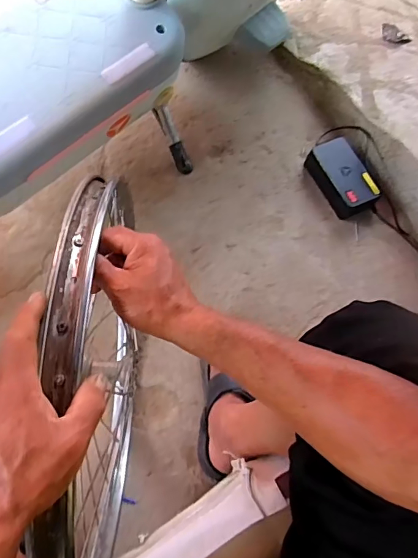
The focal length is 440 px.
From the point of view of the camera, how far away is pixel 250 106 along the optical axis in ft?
3.562

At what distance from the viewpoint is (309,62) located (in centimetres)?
107.7

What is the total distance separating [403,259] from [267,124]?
17.01 inches

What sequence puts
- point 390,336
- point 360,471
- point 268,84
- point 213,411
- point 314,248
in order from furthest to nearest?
point 268,84, point 314,248, point 213,411, point 390,336, point 360,471

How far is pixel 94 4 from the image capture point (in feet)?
2.368

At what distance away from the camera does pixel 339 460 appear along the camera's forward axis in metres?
0.364

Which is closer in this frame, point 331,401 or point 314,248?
point 331,401

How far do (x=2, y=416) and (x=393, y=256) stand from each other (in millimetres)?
871

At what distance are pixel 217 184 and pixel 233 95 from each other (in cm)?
25.7

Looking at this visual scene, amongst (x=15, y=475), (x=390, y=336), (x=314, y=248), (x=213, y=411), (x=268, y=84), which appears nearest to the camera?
(x=15, y=475)

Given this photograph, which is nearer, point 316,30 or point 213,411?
point 213,411

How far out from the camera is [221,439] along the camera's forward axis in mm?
736

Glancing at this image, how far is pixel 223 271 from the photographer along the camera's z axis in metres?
0.928

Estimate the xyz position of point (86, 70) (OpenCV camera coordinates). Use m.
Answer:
(-0.200, -0.339, 0.687)

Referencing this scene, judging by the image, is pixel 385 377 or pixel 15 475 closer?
pixel 15 475

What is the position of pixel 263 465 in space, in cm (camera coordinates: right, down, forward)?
(7.4, 25.8, 64.6)

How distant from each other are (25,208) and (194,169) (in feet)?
1.265

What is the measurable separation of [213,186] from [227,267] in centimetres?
19.7

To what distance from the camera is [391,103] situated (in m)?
0.999

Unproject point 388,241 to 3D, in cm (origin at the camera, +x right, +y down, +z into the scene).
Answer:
(38.3, -8.4, 99.5)

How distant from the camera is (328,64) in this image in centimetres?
105.7

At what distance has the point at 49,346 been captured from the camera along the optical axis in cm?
35.3

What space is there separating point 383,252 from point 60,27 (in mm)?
765
